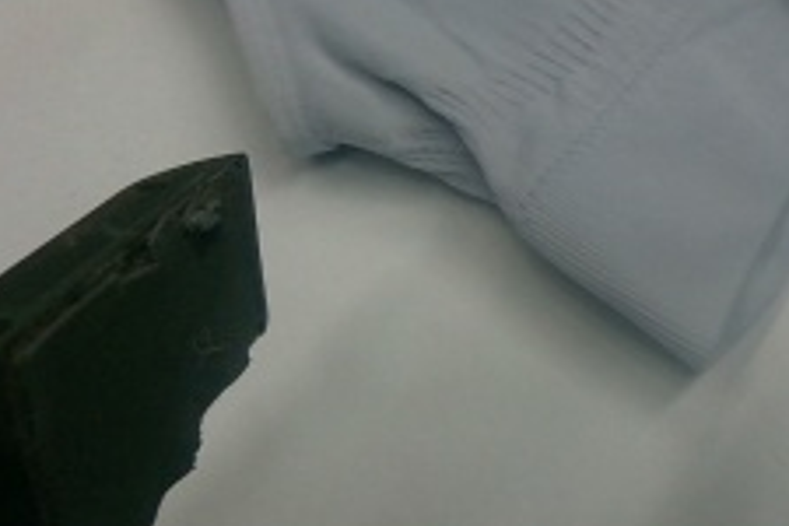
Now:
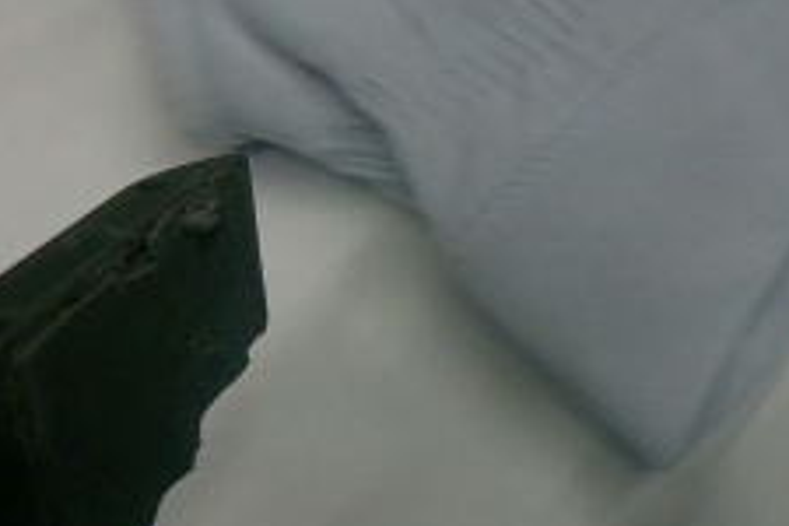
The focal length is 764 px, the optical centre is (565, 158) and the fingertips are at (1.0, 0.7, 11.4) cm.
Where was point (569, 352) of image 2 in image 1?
[620, 285]
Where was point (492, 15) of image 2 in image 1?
[529, 39]
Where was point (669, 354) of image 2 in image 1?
[697, 284]
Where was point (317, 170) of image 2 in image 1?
[394, 168]
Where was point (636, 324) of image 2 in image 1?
[669, 263]
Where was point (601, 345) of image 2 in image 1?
[644, 279]
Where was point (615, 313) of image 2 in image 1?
[652, 256]
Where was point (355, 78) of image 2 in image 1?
[430, 87]
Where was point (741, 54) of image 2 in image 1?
[728, 63]
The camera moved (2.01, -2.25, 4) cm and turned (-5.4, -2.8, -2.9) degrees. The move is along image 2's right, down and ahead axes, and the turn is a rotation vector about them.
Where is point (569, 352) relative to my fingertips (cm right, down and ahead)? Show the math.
In image 1: (620, 285)
Lens distortion: small
With the camera's turn undone = (620, 285) rotated by (5.4, 2.8, 2.9) degrees = (652, 216)
Disparity in y = 216 − 352 = -136 px
Pixels from centre = 216 − 158 = 58 px
Depth = (focal length × move down − pixels from centre × move ahead) ÷ disparity = (764 × (-2.25) − 58 × 4) ÷ (-136) = (-1719 − 232) ÷ (-136) = -1951 ÷ (-136) = 14.3 cm
Right of the camera = (x − centre x) × depth ÷ focal length = (569 − 565) × 14.3 ÷ 764 = 0.1 cm
Down from the camera = (y − centre y) × depth ÷ focal length = (352 − 158) × 14.3 ÷ 764 = 3.6 cm
From the fingertips = (right, down, depth) − fingertips = (0.1, 3.6, 14.3) − (1.0, 0.7, 11.4) = (-0.9, 2.9, 2.9) cm
Between the fingers? no
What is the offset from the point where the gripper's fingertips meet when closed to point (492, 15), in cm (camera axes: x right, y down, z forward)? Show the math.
In image 1: (529, 39)
Lens distortion: small
With the camera's turn undone = (529, 39) rotated by (5.4, 2.8, 2.9) degrees = (574, -37)
Disparity in x = 574 − 492 = 82 px
Pixels from centre = 574 − 565 = 9 px
Depth = (focal length × move right − pixels from centre × move ahead) ÷ disparity = (764 × 2.01 − 9 × 4) ÷ 82 = (1535.64 − 36) ÷ 82 = 1499.64 ÷ 82 = 18.3 cm
Right of the camera = (x − centre x) × depth ÷ focal length = (492 − 565) × 18.3 ÷ 764 = -1.7 cm
Down from the camera = (y − centre y) × depth ÷ focal length = (15 − 158) × 18.3 ÷ 764 = -3.4 cm
From the fingertips = (right, down, depth) − fingertips = (-1.7, -3.4, 18.3) − (1.0, 0.7, 11.4) = (-2.7, -4.1, 6.9) cm
Between the fingers? no
